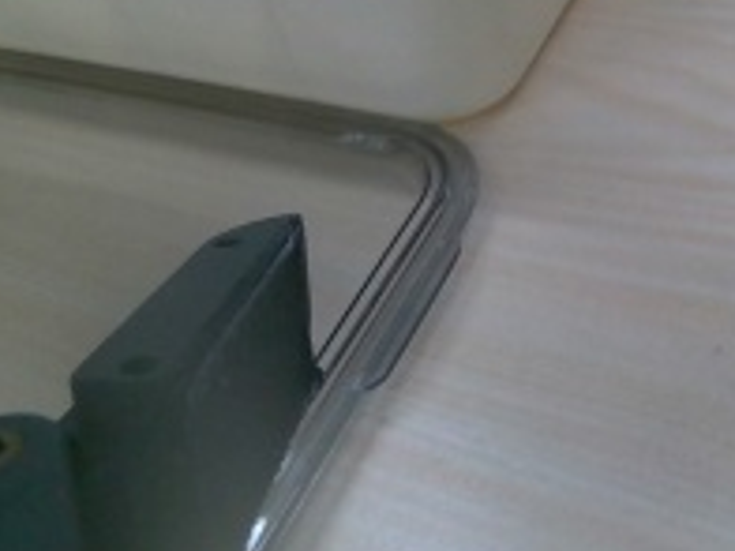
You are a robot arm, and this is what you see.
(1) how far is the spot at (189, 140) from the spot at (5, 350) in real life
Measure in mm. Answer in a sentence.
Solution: Measured point to point, the spot at (5, 350) and the spot at (189, 140) are 76 mm apart.
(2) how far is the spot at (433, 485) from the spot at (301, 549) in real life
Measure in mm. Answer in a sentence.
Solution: Measured point to point, the spot at (301, 549) and the spot at (433, 485) are 26 mm apart.
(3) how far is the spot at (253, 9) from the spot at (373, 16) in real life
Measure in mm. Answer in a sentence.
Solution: Measured point to point, the spot at (373, 16) and the spot at (253, 9) are 36 mm apart.
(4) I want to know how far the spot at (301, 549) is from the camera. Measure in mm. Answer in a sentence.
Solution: The z-distance from the camera to the spot at (301, 549) is 159 mm.
